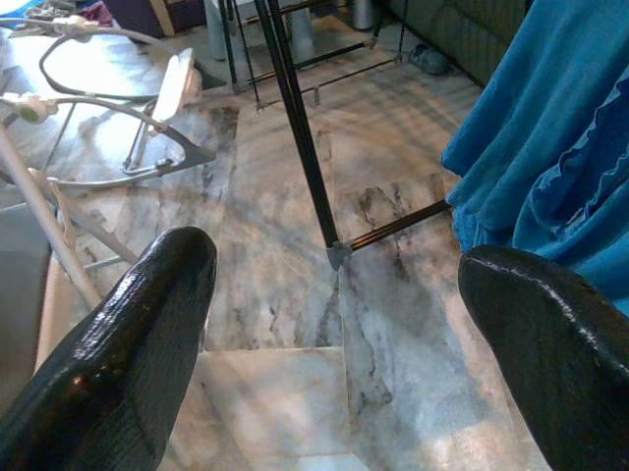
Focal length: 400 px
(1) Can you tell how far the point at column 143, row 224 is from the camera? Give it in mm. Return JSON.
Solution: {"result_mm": 1075}
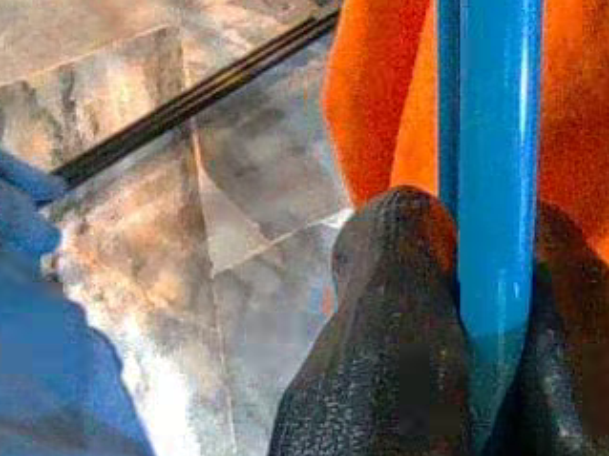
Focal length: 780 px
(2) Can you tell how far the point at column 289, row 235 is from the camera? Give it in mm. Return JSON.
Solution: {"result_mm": 831}
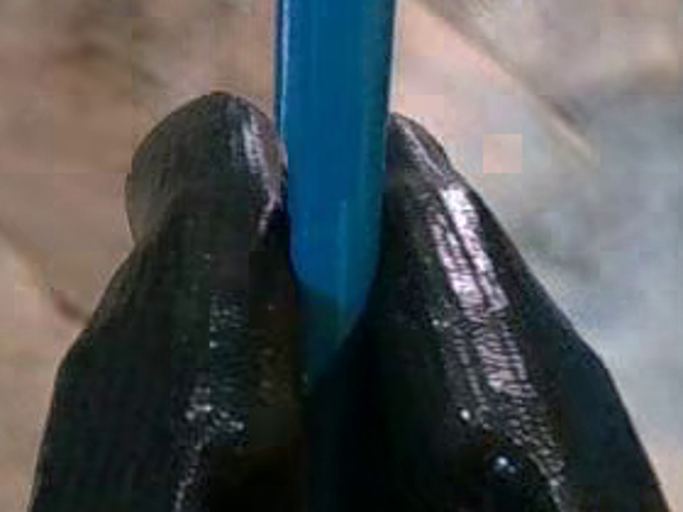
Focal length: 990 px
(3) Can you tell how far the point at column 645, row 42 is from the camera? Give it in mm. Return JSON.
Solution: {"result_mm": 1065}
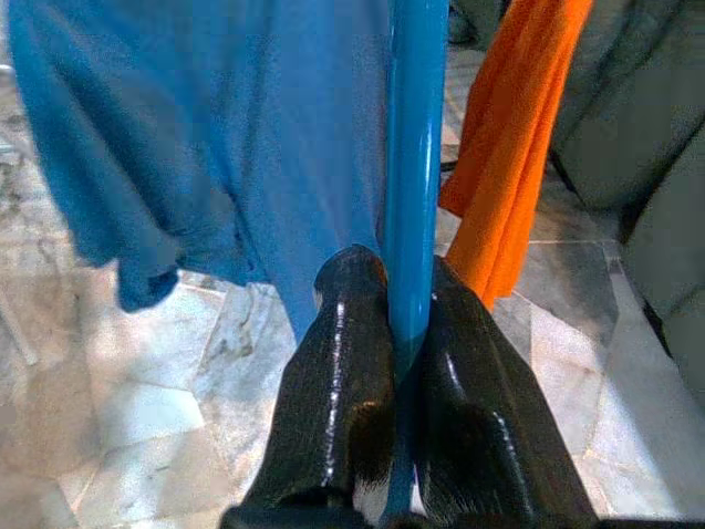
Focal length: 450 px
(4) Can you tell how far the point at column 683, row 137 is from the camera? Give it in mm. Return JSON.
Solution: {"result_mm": 787}
